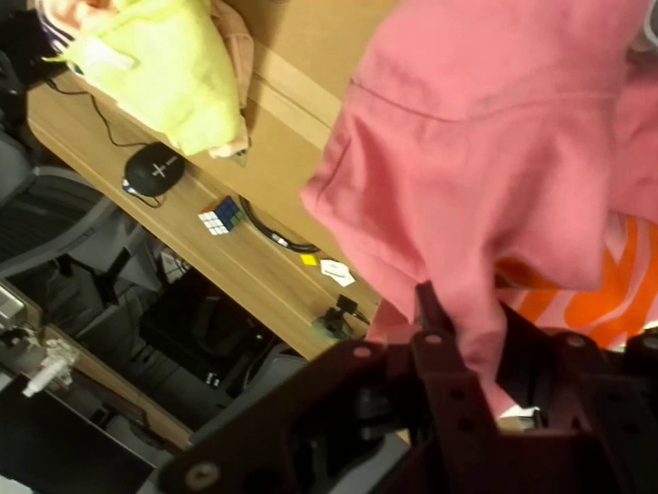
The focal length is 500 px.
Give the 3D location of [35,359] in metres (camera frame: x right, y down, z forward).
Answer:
(-1.598, 0.618, 2.882)

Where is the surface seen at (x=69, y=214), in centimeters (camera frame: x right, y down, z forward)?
(-96.5, -12.1, 196.4)

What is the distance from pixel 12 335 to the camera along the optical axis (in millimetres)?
2873

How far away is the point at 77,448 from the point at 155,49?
114.64 inches

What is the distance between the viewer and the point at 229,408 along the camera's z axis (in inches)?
84.20

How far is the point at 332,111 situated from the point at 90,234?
1.676 metres

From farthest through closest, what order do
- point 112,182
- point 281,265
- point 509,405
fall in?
point 112,182
point 281,265
point 509,405

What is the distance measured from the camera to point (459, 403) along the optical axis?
9.3cm

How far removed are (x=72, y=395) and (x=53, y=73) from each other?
2.411 meters

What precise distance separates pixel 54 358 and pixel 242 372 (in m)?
0.951

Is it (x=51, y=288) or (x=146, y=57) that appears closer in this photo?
(x=146, y=57)

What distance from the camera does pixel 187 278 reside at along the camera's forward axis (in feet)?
8.773

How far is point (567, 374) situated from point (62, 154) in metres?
1.489

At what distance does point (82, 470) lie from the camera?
2752mm

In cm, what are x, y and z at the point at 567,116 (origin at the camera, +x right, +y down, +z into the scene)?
(6.9, -3.8, 14.1)

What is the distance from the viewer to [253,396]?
6.921 ft

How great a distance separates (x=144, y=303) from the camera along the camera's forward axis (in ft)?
9.327

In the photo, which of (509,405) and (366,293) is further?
(366,293)

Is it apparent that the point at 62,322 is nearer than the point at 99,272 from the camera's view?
No

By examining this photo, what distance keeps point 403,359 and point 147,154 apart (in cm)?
103.5

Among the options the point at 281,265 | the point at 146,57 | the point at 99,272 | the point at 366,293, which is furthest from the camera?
the point at 99,272

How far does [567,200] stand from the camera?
0.144 metres

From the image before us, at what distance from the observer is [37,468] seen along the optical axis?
8.767 feet
